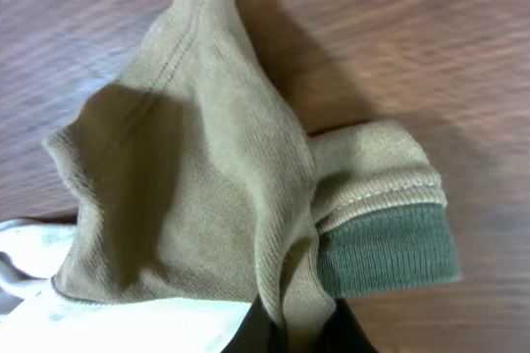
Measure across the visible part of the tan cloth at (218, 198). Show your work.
Real size ≈ 8.4 cm
Edge pixels: (100, 91), (333, 303)
Size in the image = √((333 − 100)² + (303 − 91)²) = 315 px
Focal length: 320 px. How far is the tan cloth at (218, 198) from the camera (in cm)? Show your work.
Distance from the camera = focal length × real size / size in the image = 320 × 8.4 / 315 = 8.5 cm
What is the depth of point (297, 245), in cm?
8.0
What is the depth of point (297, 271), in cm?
7.7
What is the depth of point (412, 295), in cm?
9.2
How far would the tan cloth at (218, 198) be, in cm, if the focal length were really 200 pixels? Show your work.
Distance from the camera = focal length × real size / size in the image = 200 × 8.4 / 315 = 5.3 cm
